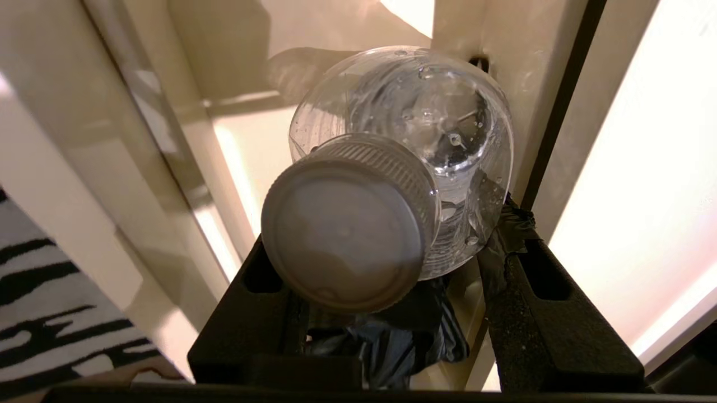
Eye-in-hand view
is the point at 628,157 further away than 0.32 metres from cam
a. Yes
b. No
b.
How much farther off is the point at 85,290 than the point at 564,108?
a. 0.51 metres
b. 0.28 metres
a.
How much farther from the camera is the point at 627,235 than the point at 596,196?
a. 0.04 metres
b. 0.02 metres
a.
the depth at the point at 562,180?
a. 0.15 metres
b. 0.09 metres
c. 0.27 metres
a.
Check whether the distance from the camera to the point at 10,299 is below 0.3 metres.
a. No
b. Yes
a.
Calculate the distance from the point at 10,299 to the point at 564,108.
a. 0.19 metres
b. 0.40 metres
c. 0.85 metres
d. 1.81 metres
c.
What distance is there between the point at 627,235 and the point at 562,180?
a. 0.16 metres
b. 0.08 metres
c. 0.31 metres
b.
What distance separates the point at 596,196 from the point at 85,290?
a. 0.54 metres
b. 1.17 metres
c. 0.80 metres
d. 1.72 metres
c.
